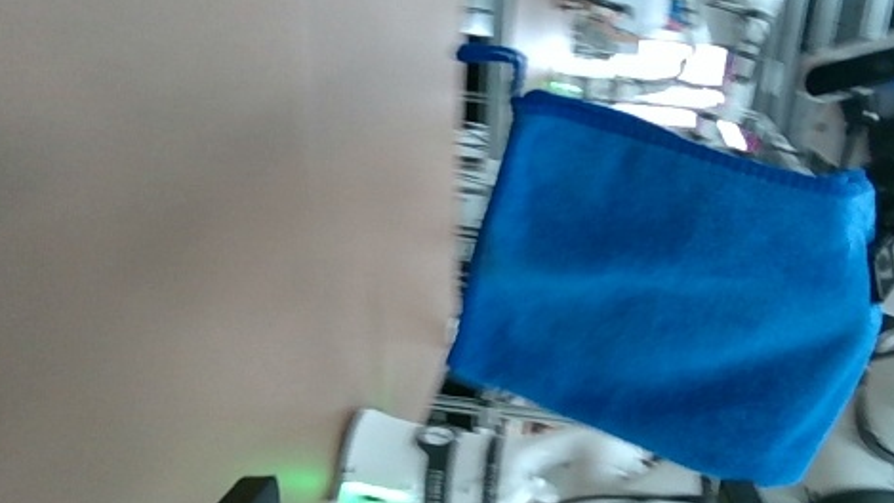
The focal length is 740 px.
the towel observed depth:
10.2 in
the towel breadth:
5.6 in
